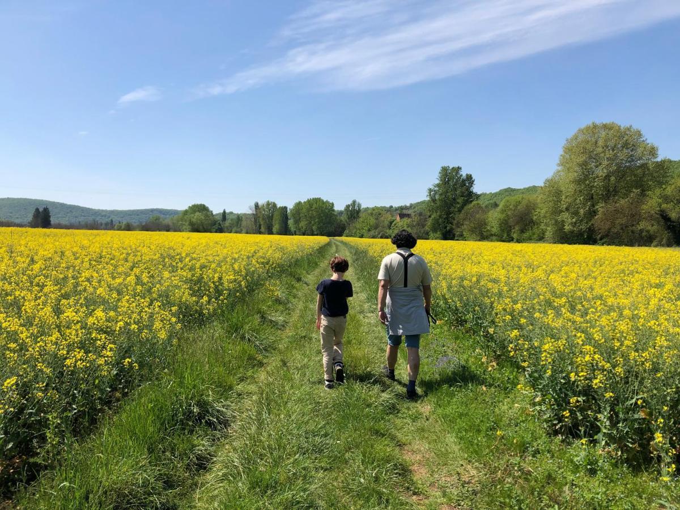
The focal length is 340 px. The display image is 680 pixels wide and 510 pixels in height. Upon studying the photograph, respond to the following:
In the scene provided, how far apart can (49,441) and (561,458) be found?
4585 millimetres

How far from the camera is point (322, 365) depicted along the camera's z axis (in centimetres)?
578

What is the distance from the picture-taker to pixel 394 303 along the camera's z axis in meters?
5.01

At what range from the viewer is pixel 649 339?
3.64 m

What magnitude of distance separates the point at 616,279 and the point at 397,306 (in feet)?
19.7

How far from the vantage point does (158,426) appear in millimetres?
3381

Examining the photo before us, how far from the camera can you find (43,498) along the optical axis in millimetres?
2477

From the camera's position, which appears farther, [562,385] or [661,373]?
[562,385]

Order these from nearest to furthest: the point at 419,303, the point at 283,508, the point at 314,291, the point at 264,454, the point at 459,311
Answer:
the point at 283,508
the point at 264,454
the point at 419,303
the point at 459,311
the point at 314,291

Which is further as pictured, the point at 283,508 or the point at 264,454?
the point at 264,454

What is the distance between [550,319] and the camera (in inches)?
175

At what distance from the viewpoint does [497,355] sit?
225 inches

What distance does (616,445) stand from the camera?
10.1ft

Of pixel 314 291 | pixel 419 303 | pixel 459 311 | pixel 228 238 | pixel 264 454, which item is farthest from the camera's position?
pixel 228 238

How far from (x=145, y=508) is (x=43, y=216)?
85439 mm

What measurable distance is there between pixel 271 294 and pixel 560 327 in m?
7.00

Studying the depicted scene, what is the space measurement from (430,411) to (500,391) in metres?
1.02

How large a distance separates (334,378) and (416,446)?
5.78 feet

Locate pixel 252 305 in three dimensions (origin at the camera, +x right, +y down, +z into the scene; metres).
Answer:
(-2.07, 1.19, 7.98)

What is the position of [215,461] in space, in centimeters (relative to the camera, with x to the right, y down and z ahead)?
(-124, 206, 336)

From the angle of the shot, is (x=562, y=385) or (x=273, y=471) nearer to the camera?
(x=273, y=471)

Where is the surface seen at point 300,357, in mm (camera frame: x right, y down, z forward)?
(-707, 1835, 6047)

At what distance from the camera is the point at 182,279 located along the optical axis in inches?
317
